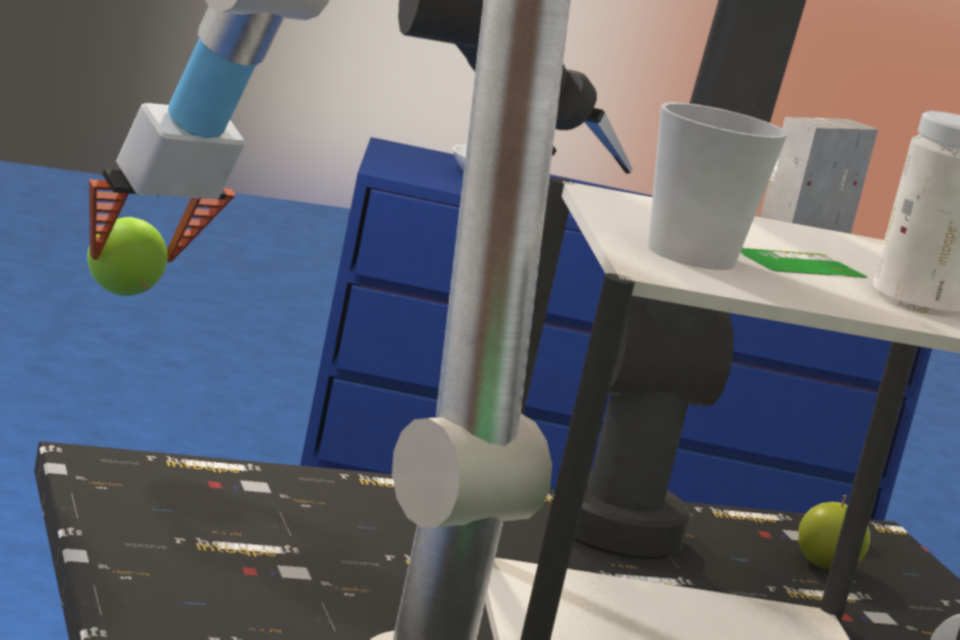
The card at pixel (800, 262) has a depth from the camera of 1.50 m.
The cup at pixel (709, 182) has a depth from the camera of 1.40 m.
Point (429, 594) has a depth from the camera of 1.39 m.
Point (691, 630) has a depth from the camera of 1.63 m.
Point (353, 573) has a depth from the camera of 1.63 m.
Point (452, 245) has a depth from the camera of 3.16 m.
